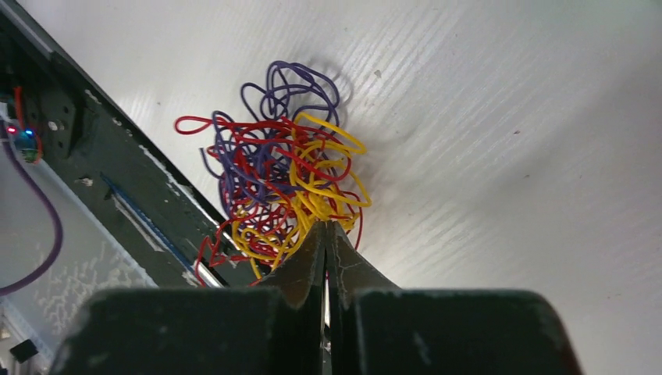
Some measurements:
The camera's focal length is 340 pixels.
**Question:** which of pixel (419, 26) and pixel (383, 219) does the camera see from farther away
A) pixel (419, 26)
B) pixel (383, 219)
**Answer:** B

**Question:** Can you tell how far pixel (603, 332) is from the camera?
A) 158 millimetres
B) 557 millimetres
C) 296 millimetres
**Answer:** A

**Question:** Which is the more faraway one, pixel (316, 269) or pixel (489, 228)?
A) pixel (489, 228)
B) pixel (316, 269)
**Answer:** A

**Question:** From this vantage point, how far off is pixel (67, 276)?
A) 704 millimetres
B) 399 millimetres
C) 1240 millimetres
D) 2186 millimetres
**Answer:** B

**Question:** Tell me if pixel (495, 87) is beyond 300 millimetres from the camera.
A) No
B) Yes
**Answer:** A

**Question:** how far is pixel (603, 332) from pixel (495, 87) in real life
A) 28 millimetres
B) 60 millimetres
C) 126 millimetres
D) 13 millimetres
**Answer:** C

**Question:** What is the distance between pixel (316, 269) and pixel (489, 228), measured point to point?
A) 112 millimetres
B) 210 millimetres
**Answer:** A

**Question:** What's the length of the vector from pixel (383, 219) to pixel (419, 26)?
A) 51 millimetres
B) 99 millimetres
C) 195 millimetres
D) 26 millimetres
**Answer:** B

